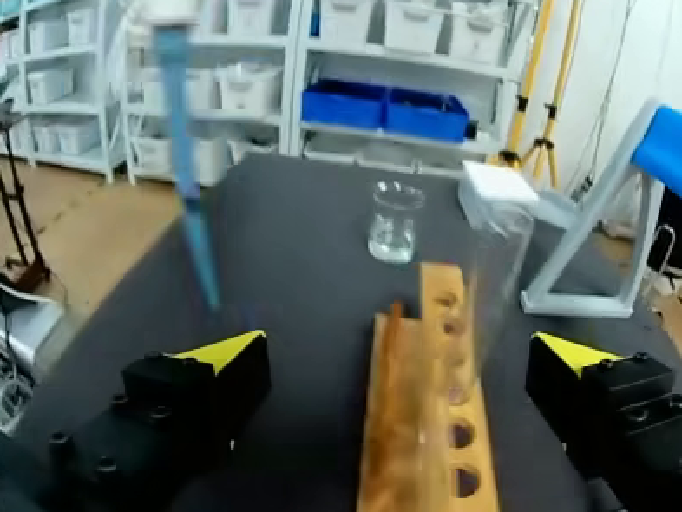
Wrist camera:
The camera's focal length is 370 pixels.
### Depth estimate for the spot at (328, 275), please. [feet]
1.4

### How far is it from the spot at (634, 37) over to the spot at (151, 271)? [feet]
9.6

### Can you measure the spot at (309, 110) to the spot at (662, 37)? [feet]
8.4

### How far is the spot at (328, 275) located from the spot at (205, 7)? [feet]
6.3

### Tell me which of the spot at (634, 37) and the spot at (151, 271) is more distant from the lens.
spot at (634, 37)

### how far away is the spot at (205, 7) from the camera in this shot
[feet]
5.1

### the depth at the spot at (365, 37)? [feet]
5.2

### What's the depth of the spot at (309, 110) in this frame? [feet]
5.7

